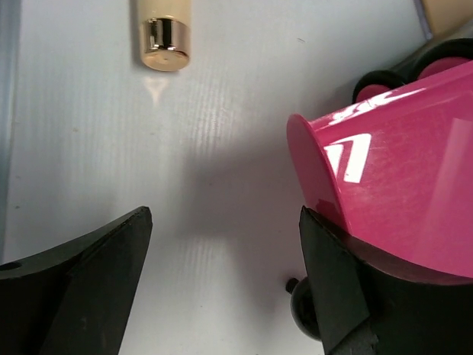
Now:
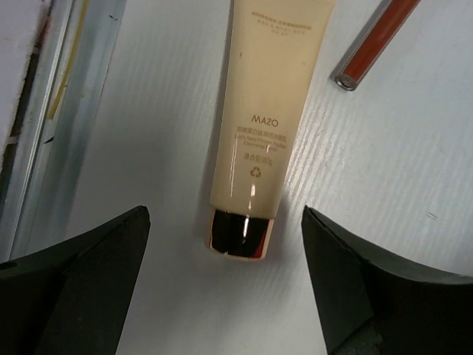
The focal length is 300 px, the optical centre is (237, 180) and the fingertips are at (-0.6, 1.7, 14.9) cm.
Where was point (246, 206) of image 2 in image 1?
[167, 11]
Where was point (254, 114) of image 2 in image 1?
out of view
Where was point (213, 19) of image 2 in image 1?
out of view
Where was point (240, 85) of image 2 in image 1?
out of view
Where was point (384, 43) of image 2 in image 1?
out of view
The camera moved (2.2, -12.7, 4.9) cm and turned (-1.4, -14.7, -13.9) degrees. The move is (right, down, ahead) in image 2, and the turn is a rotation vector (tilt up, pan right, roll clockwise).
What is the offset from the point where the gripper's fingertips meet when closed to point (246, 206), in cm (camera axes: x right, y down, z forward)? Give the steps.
Same point in image 1: (167, 11)
Lens distortion: small
Corrected for the turn = (167, 11) rotated by (1.4, 14.7, 13.9) degrees = (287, 0)
Parallax in y = 0 − 206 = -206 px
Pixels from centre = 0 − 180 = -180 px
Depth = (focal length × move down − pixels from centre × move ahead) / parallax = (300 × (-12.7) − (-180) × 4.9) / (-206) = (-3810 − (-882)) / (-206) = -2928 / (-206) = 14.2 cm
Right of the camera = (x − centre x) × depth / focal length = (246 − 237) × 14.2 / 300 = 0.4 cm
Down from the camera = (y − centre y) × depth / focal length = (206 − 180) × 14.2 / 300 = 1.2 cm
Offset = (right, down, depth) − fingertips = (0.4, 1.2, 14.2) − (-0.6, 1.7, 14.9) = (1.0, -0.5, -0.7) cm
If I closed now, would that point be between the fingertips? yes
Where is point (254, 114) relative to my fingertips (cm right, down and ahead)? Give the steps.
Same point in image 1: out of view, so can't triangulate
Estimated depth ≈ 13.9 cm
Right of the camera = (x − centre x) × depth / focal length = (254 − 237) × 13.9 / 300 = 0.8 cm
Down from the camera = (y − centre y) × depth / focal length = (114 − 180) × 13.9 / 300 = -3.1 cm
Offset = (right, down, depth) − fingertips = (0.8, -3.1, 13.9) − (-0.6, 1.7, 14.9) = (1.4, -4.8, -1.0) cm
If I closed now, would that point be between the fingertips? no
